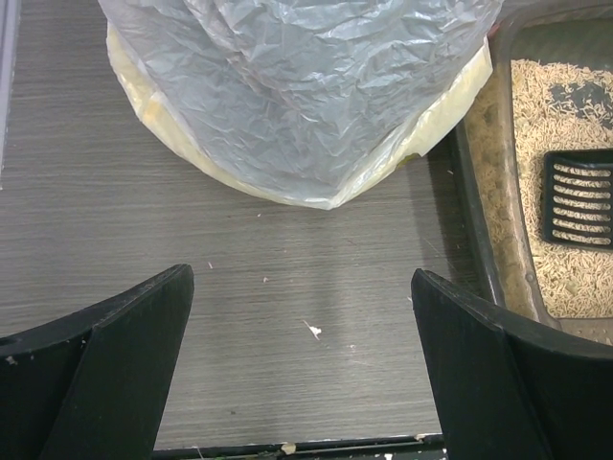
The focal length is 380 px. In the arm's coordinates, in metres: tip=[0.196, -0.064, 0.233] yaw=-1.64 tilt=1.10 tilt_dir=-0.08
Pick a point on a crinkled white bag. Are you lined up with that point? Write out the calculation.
Crinkled white bag: pixel (297, 101)
Going straight down, the gripper lands at: (298, 299)
Gap right in the image ~ -0.001 m
Gap up in the image ~ 0.078 m
Image right, in the arm's axes = (cos(yaw), sin(yaw)) = (cos(-1.64), sin(-1.64)) = (-0.069, -0.998)
Image up, in the arm's axes = (-sin(yaw), cos(yaw)) = (0.998, -0.069)
Move = gap right * image right + gap up * image up = -0.001 * (-0.069, -0.998) + 0.078 * (0.998, -0.069) = (0.078, -0.004) m
Goal = tip + move = (0.196, -0.064) + (0.078, -0.004) = (0.274, -0.068) m
Distance to move = sqrt(0.078**2 + (-0.004)**2) = 0.078 m
Lined up (within 0.02 m)? 0.078 >= 0.02, so no
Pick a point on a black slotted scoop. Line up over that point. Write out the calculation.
Black slotted scoop: pixel (578, 201)
Going straight down, the gripper lands at: (298, 299)
Gap right in the image ~ 0.276 m
Gap up in the image ~ 0.094 m
Image right, in the arm's axes = (cos(yaw), sin(yaw)) = (cos(-1.64), sin(-1.64)) = (-0.069, -0.998)
Image up, in the arm's axes = (-sin(yaw), cos(yaw)) = (0.998, -0.069)
Move = gap right * image right + gap up * image up = 0.276 * (-0.069, -0.998) + 0.094 * (0.998, -0.069) = (0.075, -0.282) m
Goal = tip + move = (0.196, -0.064) + (0.075, -0.282) = (0.271, -0.346) m
Distance to move = sqrt(0.075**2 + (-0.282)**2) = 0.292 m
Already lined up (within 0.02 m)? 0.292 >= 0.02, so no
